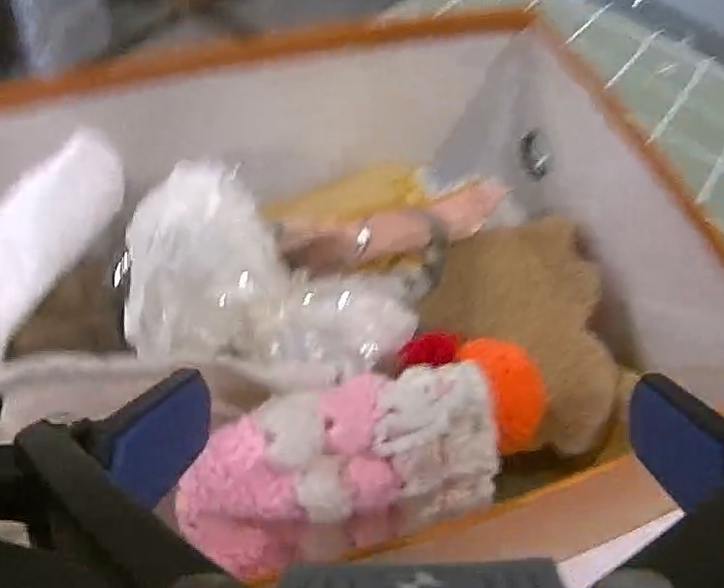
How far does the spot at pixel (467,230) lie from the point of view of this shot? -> about 320 millimeters
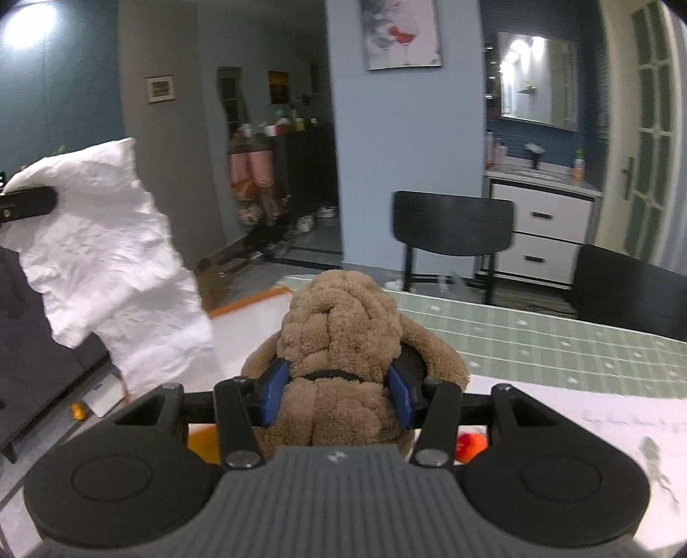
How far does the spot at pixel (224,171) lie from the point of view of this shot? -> about 2530 millimeters
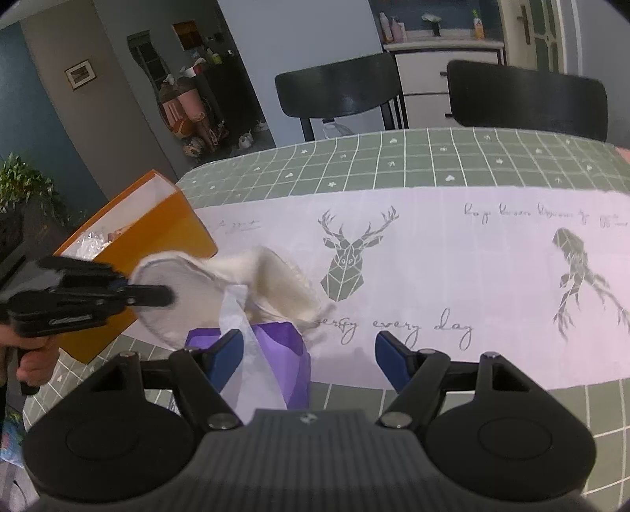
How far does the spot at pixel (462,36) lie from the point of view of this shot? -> about 1394 millimeters
